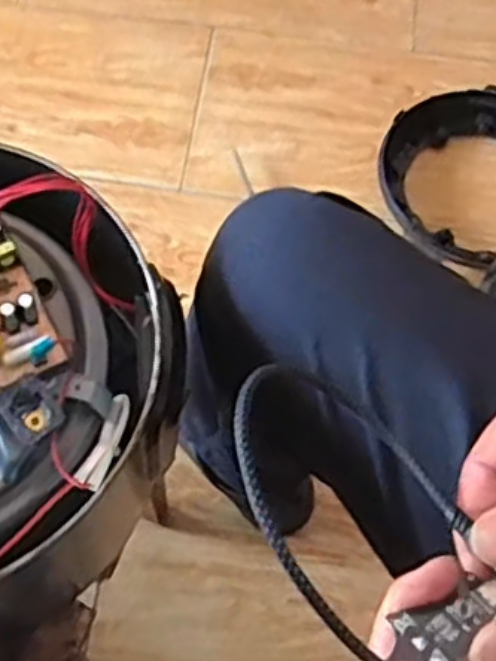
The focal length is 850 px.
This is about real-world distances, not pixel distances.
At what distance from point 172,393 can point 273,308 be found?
73 millimetres

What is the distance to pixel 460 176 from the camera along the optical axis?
1177 mm

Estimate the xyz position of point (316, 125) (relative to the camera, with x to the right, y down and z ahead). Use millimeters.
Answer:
(96, -292, 1202)

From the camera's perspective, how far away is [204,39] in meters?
1.254

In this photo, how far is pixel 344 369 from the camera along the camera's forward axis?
461mm

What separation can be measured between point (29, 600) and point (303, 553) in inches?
18.41

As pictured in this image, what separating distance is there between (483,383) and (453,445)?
0.118 feet

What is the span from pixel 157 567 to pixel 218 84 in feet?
2.200

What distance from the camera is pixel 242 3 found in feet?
4.229

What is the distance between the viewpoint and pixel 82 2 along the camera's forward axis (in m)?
1.278

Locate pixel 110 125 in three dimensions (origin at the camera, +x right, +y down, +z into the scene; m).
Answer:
(-0.193, -0.288, 1.169)

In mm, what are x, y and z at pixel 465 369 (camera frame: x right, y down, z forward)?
(113, 20, 454)

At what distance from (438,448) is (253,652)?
559mm

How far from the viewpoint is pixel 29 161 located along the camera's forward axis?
0.498 metres

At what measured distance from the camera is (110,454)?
0.458 m

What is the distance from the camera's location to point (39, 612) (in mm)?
527

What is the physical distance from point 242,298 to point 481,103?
82.9 cm

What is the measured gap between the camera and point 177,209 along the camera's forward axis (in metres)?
1.107
